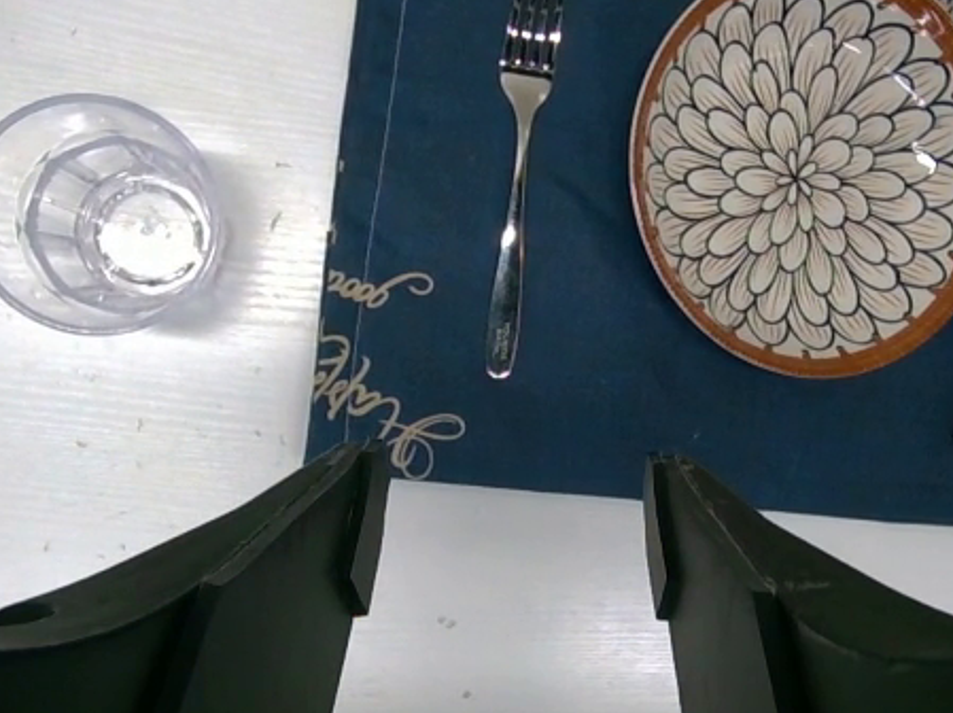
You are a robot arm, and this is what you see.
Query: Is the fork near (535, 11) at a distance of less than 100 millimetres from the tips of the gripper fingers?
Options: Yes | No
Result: No
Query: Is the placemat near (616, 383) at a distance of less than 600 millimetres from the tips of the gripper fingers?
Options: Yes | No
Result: Yes
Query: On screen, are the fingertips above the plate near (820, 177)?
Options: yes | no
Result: no
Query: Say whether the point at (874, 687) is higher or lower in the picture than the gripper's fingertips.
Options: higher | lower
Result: lower
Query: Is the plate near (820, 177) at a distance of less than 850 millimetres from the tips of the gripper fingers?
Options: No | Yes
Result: Yes
